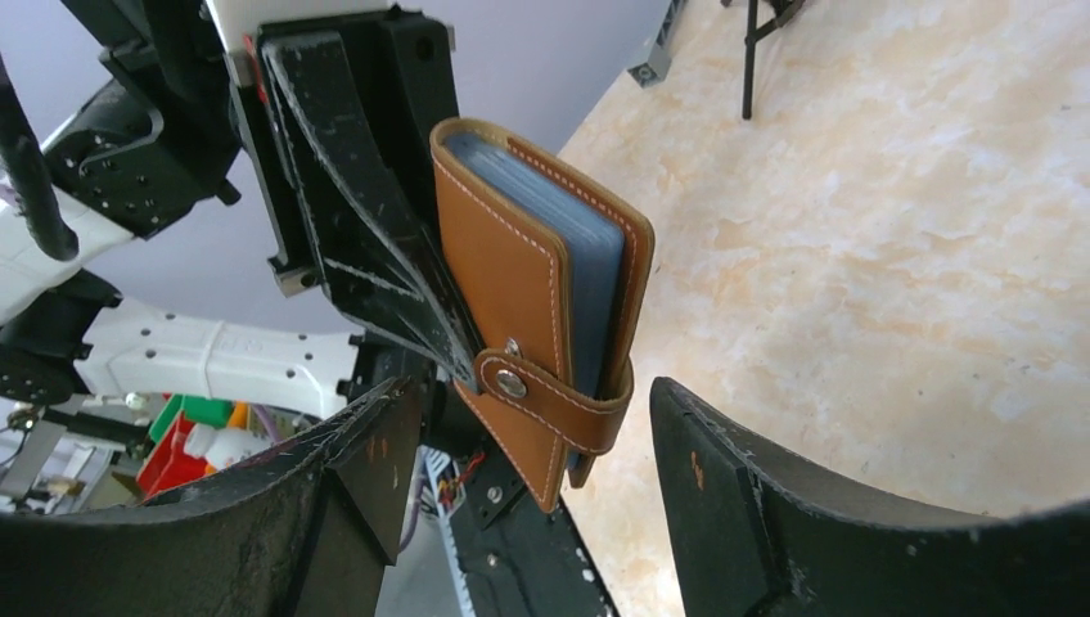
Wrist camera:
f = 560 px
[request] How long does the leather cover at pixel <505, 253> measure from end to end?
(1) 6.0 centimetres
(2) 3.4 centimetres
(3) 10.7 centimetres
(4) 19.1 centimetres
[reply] 3
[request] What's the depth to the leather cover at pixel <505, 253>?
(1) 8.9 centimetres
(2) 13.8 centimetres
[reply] 2
